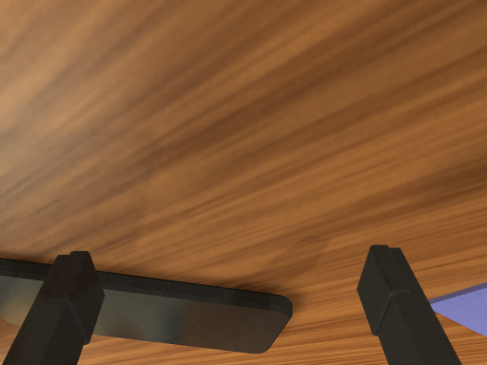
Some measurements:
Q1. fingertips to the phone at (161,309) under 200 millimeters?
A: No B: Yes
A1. B

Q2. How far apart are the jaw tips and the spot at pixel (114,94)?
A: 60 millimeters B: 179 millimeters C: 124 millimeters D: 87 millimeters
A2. A

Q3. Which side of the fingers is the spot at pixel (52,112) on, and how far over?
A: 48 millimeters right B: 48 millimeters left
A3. B

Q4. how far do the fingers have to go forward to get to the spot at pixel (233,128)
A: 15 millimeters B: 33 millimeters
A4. A

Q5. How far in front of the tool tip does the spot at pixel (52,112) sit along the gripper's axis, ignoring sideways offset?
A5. 20 millimeters

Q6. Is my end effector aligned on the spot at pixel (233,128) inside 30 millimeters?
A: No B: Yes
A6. A

